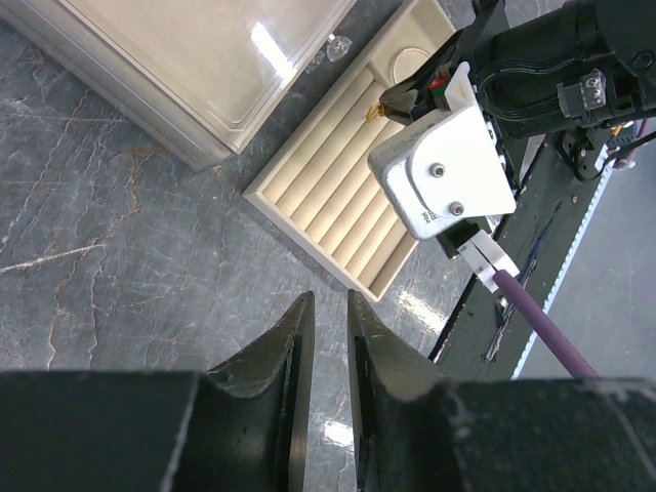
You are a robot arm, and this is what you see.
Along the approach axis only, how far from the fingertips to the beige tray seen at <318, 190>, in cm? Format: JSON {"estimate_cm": 14.9}
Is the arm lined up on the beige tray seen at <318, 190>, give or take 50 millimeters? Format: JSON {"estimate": false}
